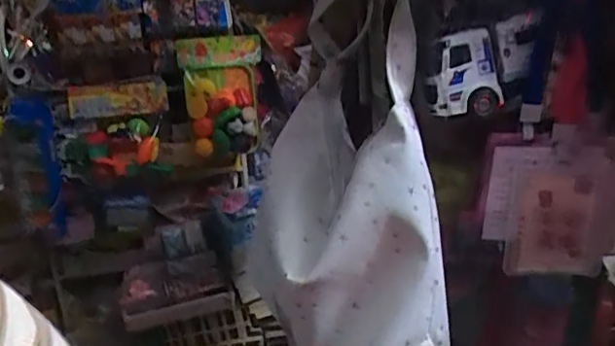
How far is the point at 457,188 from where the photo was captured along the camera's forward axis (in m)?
0.624

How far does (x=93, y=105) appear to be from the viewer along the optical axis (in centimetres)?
143.7

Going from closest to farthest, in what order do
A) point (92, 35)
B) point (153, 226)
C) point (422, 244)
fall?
point (422, 244)
point (92, 35)
point (153, 226)

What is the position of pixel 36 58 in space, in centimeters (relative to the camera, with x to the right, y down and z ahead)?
(-65.6, -27.7, 140.8)

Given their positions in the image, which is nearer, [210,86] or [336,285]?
[336,285]

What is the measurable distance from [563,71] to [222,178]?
3.890ft

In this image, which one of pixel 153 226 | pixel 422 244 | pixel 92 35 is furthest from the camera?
pixel 153 226

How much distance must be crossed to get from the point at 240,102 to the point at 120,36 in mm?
325

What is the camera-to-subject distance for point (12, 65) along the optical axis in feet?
4.629

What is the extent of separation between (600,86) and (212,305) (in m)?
1.222

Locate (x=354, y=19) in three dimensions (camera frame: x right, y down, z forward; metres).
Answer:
(0.051, -0.165, 0.626)

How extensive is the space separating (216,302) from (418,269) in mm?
1099

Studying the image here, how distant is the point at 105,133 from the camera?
1.444 m

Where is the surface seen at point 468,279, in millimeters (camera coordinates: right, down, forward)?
(196, 130, 707)

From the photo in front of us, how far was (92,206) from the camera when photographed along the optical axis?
1478 mm

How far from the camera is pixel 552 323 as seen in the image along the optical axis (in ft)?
2.229

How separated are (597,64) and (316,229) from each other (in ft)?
1.030

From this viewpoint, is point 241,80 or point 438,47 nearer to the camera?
point 438,47

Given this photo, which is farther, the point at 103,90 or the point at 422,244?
the point at 103,90

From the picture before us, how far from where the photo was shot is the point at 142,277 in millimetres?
1527

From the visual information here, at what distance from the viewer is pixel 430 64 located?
1.839 feet

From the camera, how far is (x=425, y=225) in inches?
20.91

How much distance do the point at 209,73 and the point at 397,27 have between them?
0.956m
